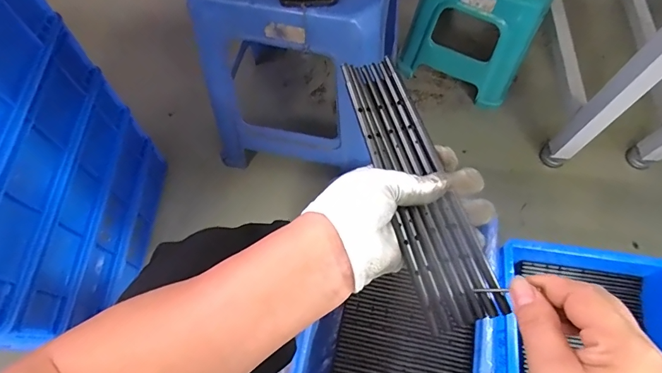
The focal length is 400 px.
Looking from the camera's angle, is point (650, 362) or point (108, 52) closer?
point (650, 362)

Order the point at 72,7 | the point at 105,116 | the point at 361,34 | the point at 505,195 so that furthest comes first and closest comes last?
1. the point at 72,7
2. the point at 505,195
3. the point at 105,116
4. the point at 361,34

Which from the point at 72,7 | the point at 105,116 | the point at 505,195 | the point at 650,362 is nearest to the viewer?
the point at 650,362

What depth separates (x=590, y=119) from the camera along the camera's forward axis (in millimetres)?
759

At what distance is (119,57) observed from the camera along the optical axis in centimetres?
99.4

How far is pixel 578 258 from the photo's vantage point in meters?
0.737

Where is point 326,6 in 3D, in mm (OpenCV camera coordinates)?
(-5, -233, 523)

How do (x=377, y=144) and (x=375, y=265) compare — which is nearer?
(x=375, y=265)

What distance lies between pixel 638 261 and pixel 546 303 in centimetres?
65.7

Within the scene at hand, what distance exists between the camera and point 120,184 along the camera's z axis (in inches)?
27.96

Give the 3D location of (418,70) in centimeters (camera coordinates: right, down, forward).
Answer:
(22.4, -29.6, 103.0)

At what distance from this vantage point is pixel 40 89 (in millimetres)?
505

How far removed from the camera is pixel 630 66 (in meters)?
0.661

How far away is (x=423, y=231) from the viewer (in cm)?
31.1

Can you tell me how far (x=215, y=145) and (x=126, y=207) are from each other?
24.7 cm

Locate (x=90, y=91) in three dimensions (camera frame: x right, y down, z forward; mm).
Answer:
(-359, -142, 602)

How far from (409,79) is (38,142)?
78.6 centimetres

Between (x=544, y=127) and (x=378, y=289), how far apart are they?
0.565 m

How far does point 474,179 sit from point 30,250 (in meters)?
0.537

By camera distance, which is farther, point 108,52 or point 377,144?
point 108,52

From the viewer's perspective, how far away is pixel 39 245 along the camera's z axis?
0.526 metres

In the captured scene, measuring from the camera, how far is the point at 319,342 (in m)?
0.735

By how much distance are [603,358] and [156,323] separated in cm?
26.8
